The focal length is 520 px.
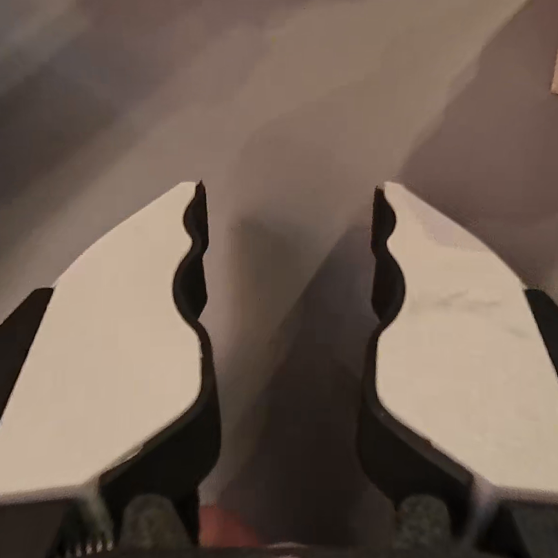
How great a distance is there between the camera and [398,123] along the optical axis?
154 mm

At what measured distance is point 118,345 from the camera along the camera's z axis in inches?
3.22

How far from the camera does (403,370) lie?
77 millimetres

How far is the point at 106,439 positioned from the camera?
0.07 m

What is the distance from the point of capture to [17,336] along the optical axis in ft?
0.28

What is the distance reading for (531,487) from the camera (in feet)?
0.21

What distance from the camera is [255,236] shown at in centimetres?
15.7

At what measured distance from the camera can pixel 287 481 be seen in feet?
0.48

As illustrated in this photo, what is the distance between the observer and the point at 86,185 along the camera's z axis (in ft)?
0.55
